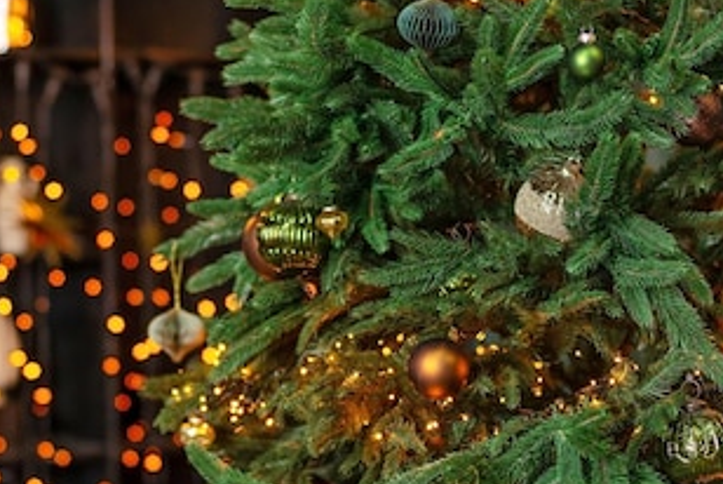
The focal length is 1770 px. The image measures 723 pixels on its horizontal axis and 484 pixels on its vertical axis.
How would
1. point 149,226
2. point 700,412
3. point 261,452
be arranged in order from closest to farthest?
point 700,412
point 261,452
point 149,226

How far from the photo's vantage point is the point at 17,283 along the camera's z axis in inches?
143

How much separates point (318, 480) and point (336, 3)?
1.73 feet

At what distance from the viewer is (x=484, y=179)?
6.24ft

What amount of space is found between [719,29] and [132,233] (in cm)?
219

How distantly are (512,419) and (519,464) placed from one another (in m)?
0.10

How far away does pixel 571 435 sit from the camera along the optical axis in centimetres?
163

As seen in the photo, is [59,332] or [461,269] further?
[59,332]

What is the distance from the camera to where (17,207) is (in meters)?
3.50

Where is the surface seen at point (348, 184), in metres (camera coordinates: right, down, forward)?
(-0.01, -0.06, 1.85)

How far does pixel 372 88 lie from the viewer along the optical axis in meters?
1.85

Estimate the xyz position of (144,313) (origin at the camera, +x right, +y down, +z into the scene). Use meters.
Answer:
(-0.45, 0.15, 3.63)

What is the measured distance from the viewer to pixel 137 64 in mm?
3590

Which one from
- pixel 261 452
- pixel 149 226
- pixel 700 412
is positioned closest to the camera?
pixel 700 412

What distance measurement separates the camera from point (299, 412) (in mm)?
1871

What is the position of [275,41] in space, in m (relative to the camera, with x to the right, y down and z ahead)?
(-0.09, -0.21, 1.88)

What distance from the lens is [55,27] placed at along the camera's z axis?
12.0 feet

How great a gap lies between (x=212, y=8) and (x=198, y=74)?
0.97 ft

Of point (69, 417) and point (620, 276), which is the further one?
point (69, 417)

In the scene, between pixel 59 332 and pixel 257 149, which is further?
pixel 59 332

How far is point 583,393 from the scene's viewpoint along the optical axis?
1.79 meters

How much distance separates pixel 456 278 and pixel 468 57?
0.24 metres

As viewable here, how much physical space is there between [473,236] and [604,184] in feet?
0.68
